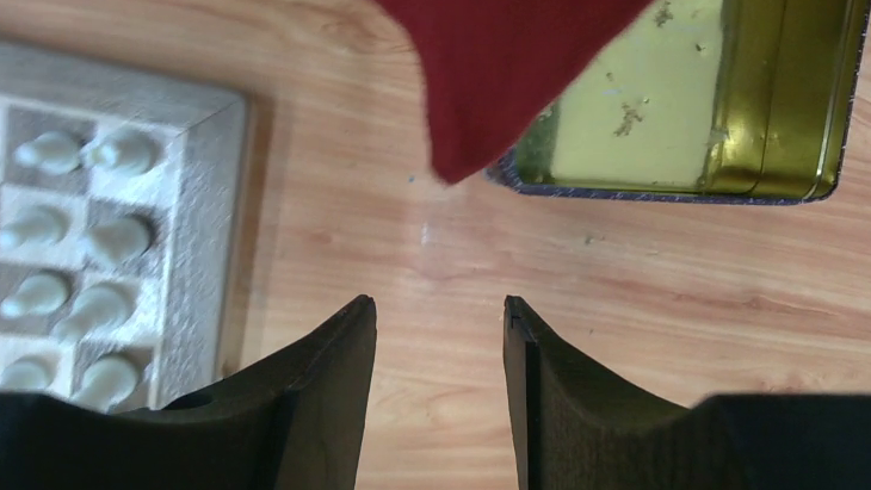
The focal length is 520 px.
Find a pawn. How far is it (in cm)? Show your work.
Position in the image: (41, 295)
Edge pixels: (17, 317), (60, 276)
Span in the image = sqrt((60 - 17)^2 + (317 - 276)^2) = 59 px
True span ≈ 2.5 cm
Distance = focal length * true span / span in the image = 520 * 2.5 / 59 = 22.0 cm
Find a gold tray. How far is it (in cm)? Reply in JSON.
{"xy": [771, 104], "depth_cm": 28.9}
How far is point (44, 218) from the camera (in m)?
0.201
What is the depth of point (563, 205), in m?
0.277
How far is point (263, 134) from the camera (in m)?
0.238
